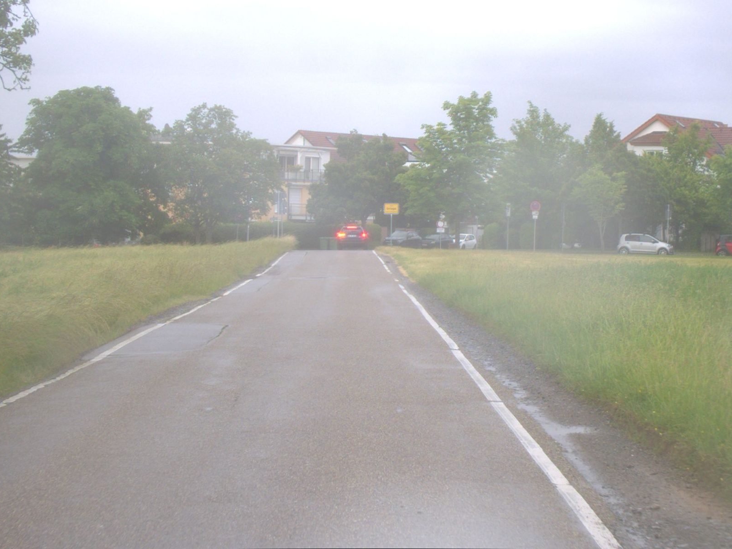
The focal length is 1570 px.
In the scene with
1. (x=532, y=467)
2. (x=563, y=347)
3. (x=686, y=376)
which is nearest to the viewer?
(x=532, y=467)

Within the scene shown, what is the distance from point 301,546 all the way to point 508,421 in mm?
5276

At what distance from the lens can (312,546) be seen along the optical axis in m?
7.59

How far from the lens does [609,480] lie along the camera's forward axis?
10210 mm

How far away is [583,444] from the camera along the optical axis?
38.3ft

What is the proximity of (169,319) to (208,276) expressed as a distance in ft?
40.4

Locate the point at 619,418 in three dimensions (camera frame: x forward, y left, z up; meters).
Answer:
(12.97, -2.09, -1.18)

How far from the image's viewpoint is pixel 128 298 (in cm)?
2350

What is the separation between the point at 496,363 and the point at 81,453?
8.34 m

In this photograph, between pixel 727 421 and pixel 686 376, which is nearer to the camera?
pixel 727 421

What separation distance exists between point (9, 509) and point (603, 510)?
3279mm

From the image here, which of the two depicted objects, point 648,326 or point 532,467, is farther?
point 648,326

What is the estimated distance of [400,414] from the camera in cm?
1305

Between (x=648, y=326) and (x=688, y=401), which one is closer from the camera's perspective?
(x=688, y=401)

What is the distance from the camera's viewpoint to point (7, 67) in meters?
19.5

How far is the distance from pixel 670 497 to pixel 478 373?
7.09 metres

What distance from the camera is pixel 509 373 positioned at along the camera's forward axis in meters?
17.2

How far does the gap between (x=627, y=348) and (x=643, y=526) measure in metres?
7.81

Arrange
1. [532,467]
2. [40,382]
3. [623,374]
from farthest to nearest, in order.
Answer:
[40,382] > [623,374] > [532,467]

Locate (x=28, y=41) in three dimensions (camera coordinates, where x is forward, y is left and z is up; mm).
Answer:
(19798, 4268, 2928)

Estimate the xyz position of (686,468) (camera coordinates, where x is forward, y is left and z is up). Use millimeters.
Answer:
(10399, -2121, -1277)

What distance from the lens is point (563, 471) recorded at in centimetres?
1024

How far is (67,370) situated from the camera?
1777 cm
